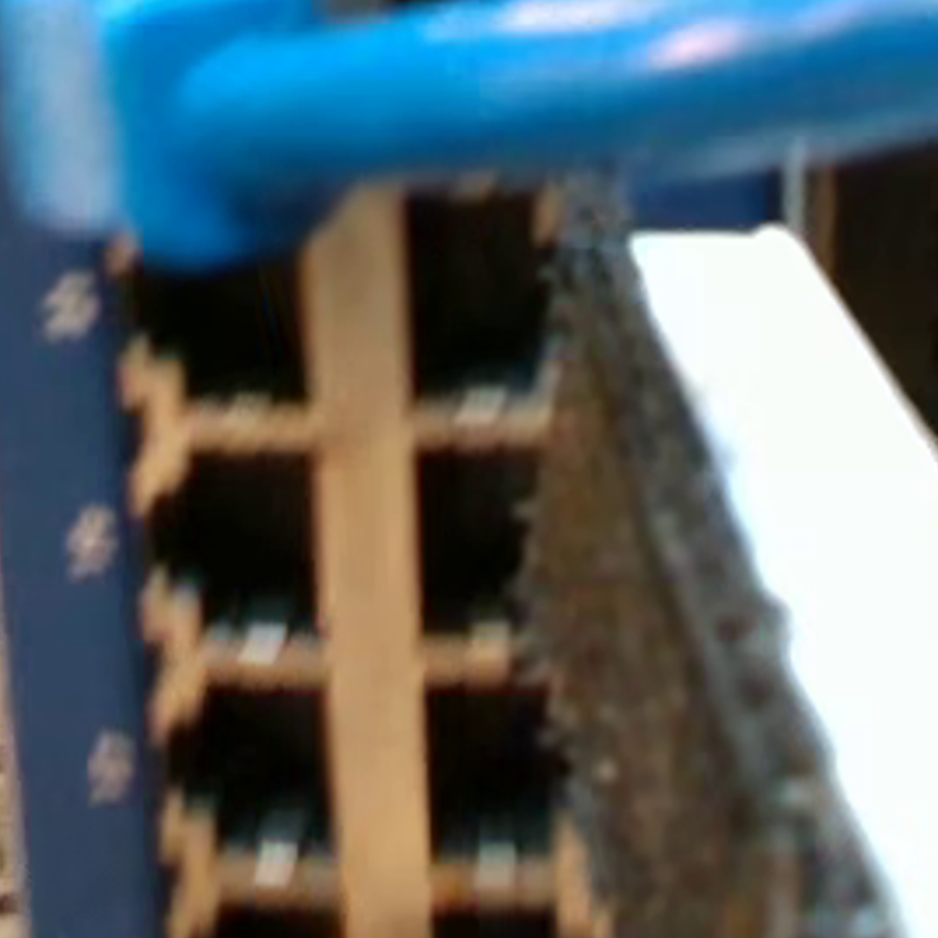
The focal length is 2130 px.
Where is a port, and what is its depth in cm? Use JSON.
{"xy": [477, 495], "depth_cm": 12.9}
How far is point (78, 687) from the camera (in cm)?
13.1
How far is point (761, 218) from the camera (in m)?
0.118
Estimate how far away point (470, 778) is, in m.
0.135
